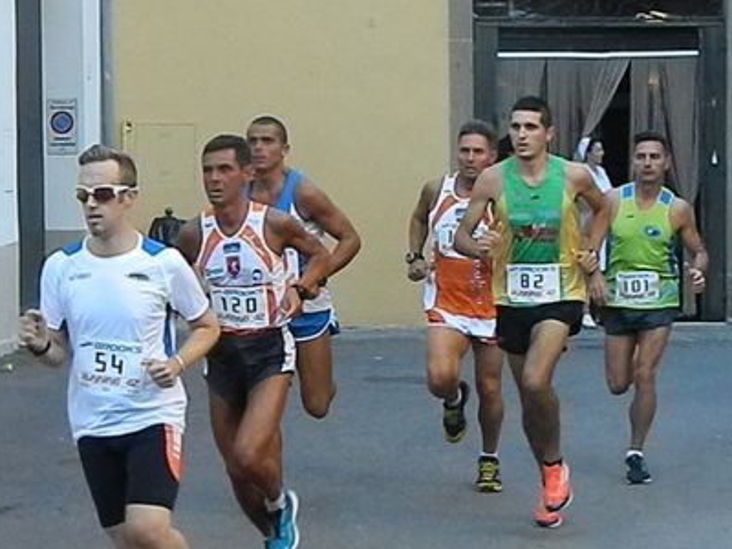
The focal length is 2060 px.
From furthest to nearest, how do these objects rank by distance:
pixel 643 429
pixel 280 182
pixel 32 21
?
pixel 32 21
pixel 643 429
pixel 280 182

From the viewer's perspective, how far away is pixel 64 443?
11947 millimetres

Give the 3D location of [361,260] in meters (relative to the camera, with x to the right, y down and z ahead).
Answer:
(-0.04, -0.13, 19.20)

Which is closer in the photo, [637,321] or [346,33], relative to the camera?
[637,321]

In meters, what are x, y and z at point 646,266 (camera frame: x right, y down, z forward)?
(1.48, -0.04, 10.77)

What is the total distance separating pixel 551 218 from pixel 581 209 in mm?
1731

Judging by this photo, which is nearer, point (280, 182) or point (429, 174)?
point (280, 182)

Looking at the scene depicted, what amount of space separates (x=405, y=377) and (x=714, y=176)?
17.2 ft

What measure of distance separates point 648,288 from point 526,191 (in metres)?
1.53

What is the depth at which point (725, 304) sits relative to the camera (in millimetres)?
19420

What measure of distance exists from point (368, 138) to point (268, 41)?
4.20 feet

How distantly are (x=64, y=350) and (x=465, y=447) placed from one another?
17.6 feet

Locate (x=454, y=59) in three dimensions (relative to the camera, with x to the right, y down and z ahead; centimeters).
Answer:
(82, -198, 1901)

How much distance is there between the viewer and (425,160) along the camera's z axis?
19.1 meters

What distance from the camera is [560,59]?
63.3ft

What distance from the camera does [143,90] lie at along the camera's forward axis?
19041mm

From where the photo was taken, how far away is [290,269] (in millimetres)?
8487

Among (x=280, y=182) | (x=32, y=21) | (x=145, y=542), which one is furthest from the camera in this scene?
(x=32, y=21)

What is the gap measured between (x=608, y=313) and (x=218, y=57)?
8.94m

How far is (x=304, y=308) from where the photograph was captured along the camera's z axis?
9319mm

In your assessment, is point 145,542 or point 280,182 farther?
point 280,182

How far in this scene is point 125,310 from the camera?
6.65m

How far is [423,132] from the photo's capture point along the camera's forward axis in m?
19.1
